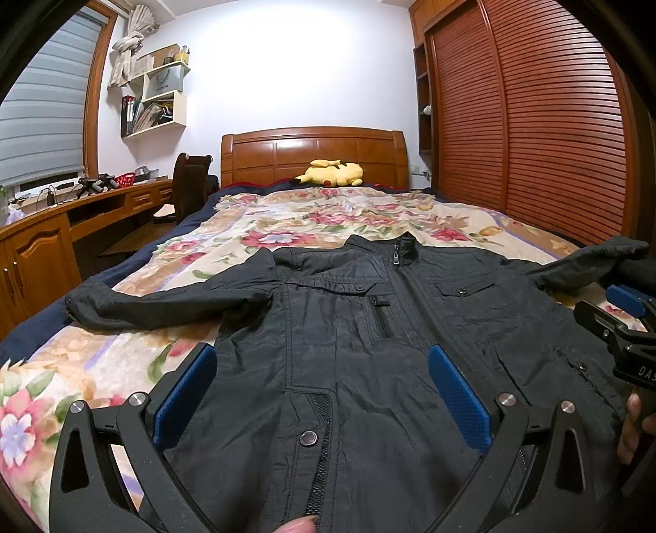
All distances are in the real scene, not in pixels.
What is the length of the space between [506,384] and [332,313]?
0.228 m

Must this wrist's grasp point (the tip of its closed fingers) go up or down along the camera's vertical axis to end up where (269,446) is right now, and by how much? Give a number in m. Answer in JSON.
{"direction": "down", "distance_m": 0.088}

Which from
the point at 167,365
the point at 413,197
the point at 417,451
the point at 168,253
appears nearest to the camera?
the point at 417,451

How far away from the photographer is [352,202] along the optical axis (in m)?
1.233

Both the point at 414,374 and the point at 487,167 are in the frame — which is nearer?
the point at 414,374

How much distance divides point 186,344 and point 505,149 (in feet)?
4.440

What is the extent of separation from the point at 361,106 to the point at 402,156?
1.670 ft

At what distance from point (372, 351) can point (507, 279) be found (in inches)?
12.38

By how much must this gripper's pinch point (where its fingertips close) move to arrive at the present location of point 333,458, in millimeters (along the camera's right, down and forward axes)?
(7, 86, 8)

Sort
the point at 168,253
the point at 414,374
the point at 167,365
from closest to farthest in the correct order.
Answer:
1. the point at 414,374
2. the point at 167,365
3. the point at 168,253

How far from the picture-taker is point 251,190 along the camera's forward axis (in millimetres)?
1493

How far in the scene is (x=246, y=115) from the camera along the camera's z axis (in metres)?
1.577

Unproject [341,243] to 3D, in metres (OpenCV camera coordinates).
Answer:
(0.049, -0.084, 0.639)

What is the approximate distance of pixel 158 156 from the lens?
1604 mm

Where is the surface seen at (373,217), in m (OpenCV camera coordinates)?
(0.194, -0.228, 0.938)

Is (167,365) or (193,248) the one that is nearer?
(167,365)

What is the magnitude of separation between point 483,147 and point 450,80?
561 millimetres

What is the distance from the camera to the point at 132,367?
22.3 cm

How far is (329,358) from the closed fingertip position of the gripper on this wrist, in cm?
12.7

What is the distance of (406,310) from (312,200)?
3.703 ft

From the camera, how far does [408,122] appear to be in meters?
1.696

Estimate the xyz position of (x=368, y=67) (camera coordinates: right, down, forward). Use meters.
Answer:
(0.365, -1.663, 1.480)

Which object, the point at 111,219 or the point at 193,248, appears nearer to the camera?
the point at 193,248

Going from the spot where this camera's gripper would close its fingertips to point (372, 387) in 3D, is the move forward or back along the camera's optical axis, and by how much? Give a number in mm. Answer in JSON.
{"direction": "forward", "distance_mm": 72}

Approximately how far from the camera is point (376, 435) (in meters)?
0.151

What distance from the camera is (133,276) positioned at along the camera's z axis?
468 millimetres

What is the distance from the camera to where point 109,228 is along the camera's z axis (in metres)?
1.014
